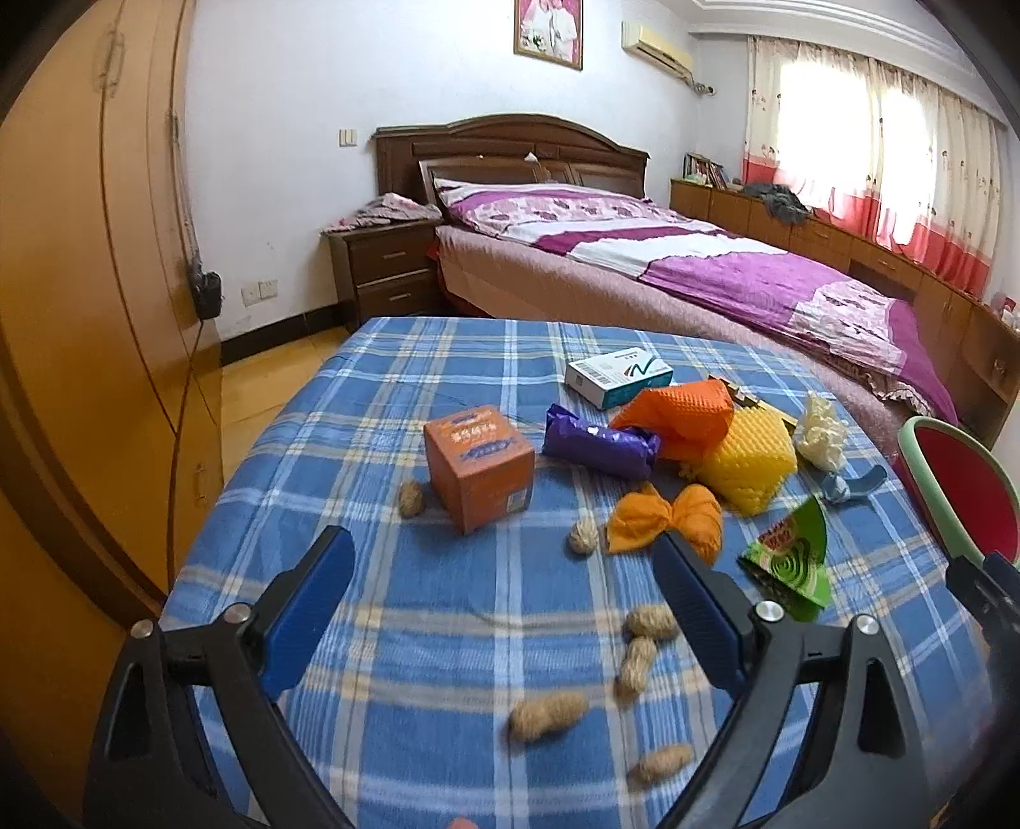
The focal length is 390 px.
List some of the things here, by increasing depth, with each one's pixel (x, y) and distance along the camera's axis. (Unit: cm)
- peanut: [531, 718], 11.8 cm
- peanut: [642, 652], 14.2 cm
- peanut: [657, 622], 15.2 cm
- green snack wrapper: [787, 560], 18.1 cm
- orange cardboard box: [481, 468], 18.9 cm
- peanut: [583, 537], 19.5 cm
- orange cloth: [636, 521], 20.0 cm
- yellow mesh sponge: [749, 467], 21.4 cm
- orange cloth: [690, 419], 21.9 cm
- peanut: [410, 495], 22.1 cm
- purple wrapped snack: [629, 453], 22.6 cm
- crumpled white tissue: [820, 437], 22.6 cm
- brown wooden nightstand: [388, 270], 153.0 cm

